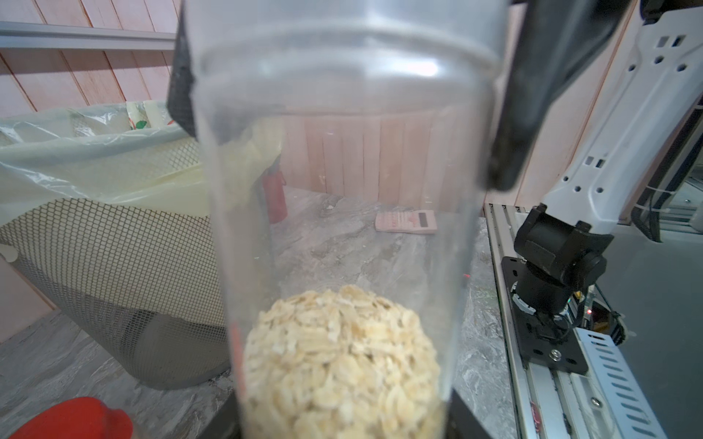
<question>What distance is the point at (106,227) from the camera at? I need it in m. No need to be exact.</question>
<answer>0.17 meters or so.</answer>
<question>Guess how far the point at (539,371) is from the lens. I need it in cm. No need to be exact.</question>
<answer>Roughly 31 centimeters from the viewpoint.</answer>
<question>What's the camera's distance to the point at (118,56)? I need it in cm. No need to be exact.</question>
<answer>The depth is 49 centimeters.</answer>
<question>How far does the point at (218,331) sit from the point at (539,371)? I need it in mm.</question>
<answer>Close to 398 millimeters.</answer>
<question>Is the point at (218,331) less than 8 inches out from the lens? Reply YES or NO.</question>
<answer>NO.</answer>
